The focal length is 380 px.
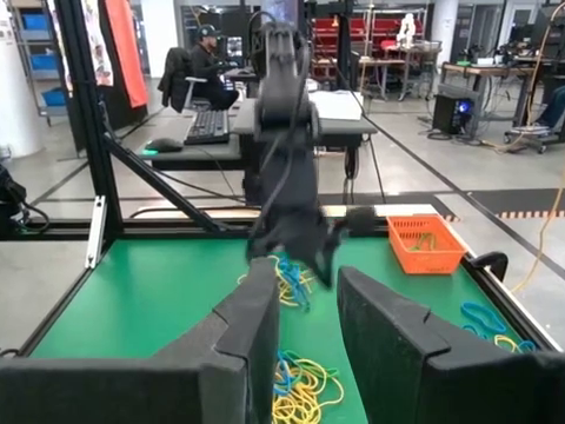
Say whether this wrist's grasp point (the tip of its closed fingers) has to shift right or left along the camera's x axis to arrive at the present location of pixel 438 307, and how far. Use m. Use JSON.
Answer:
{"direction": "right", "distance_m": 0.246}

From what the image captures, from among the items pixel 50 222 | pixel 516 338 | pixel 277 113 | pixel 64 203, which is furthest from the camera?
pixel 64 203

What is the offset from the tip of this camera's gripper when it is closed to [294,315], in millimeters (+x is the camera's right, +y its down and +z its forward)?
(11, 146, 504)

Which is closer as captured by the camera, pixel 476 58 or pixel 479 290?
pixel 479 290

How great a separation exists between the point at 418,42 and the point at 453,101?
0.964 meters

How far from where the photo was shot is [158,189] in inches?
31.33

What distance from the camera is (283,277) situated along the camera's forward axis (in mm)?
672

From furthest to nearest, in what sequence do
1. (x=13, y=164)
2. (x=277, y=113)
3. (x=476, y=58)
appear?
1. (x=476, y=58)
2. (x=13, y=164)
3. (x=277, y=113)

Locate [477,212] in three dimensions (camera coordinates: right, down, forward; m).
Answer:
(1.425, 0.004, 2.828)

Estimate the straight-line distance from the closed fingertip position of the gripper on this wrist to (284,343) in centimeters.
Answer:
47.9

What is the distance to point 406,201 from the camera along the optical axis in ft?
9.719

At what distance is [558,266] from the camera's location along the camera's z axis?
2.200m

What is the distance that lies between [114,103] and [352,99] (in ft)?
10.908

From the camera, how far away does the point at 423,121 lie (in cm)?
527.4

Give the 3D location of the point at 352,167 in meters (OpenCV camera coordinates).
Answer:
(0.301, -0.191, 1.665)

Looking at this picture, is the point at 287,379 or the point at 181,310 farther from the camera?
the point at 181,310

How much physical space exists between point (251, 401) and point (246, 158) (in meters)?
1.126

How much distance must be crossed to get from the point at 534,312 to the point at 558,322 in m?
0.096

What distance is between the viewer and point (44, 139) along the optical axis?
4.367 metres

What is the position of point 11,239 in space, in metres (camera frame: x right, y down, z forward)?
(-0.594, 0.060, 0.818)

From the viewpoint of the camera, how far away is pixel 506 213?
281.2 centimetres

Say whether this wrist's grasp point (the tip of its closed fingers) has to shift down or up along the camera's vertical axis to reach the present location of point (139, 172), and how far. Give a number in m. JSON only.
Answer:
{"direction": "up", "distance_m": 0.100}

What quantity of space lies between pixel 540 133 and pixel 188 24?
4164 millimetres

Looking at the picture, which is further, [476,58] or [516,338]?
[476,58]

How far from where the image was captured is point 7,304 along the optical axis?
1976 mm

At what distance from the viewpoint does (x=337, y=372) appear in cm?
50.6

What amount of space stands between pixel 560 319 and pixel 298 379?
6.072 ft
